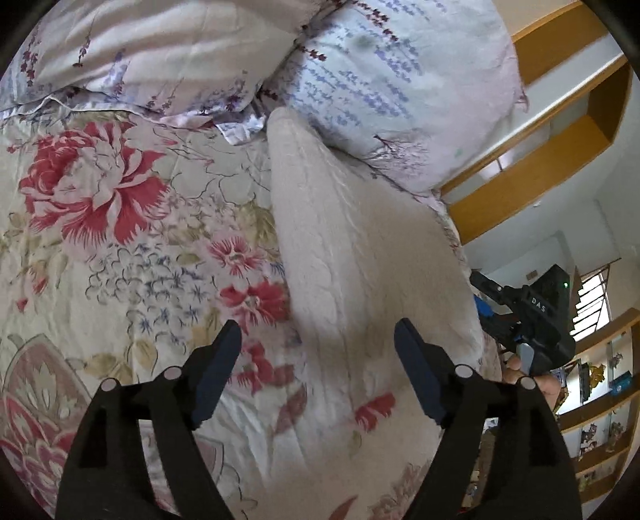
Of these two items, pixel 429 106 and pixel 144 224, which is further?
pixel 429 106

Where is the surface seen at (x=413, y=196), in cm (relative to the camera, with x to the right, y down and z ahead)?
(19.6, -13.3, 46.6)

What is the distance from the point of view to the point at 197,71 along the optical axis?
13.1 cm

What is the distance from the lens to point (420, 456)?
0.164m

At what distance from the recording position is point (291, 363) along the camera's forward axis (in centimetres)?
14.5

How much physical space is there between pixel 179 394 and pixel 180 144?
184 millimetres

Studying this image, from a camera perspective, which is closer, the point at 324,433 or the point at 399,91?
the point at 324,433

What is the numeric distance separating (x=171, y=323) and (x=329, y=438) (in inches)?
4.66

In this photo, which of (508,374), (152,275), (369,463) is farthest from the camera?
(508,374)

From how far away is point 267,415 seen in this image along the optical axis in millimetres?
115

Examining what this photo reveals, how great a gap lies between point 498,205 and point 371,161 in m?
1.488

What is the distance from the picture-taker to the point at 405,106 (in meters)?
0.255

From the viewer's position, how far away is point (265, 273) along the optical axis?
0.167 meters

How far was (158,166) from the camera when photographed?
0.142 m

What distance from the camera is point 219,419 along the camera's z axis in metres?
0.099

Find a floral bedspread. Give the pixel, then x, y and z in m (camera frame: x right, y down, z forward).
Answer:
(120, 248), at (-0.109, -0.007, 0.103)

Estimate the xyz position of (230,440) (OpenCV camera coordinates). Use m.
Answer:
(-0.045, 0.092, 0.095)

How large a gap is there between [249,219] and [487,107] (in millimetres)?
413
